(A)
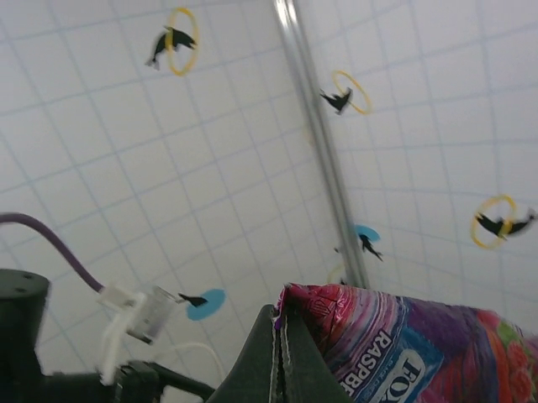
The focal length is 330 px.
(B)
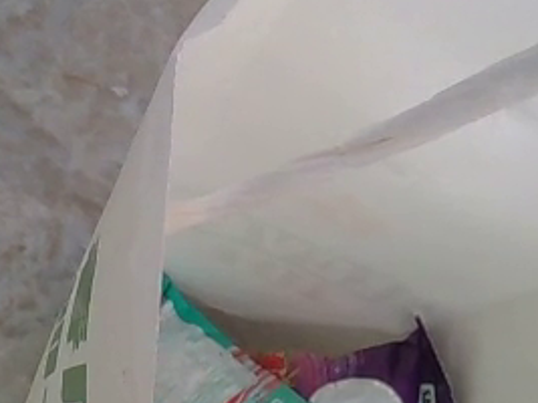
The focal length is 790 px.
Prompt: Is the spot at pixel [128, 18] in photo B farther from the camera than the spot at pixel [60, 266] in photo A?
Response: No.

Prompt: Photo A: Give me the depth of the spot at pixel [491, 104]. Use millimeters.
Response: 452

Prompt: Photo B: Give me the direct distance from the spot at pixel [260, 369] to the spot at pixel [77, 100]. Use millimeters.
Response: 186

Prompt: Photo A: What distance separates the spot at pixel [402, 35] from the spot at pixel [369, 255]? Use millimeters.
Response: 489

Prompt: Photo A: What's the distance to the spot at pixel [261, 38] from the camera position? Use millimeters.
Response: 652

